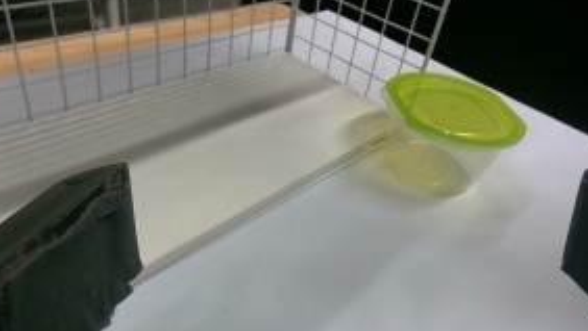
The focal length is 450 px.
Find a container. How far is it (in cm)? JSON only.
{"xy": [453, 123], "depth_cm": 32.6}
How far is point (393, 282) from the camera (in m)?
0.275
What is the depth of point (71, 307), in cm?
7.2
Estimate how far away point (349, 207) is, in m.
0.321
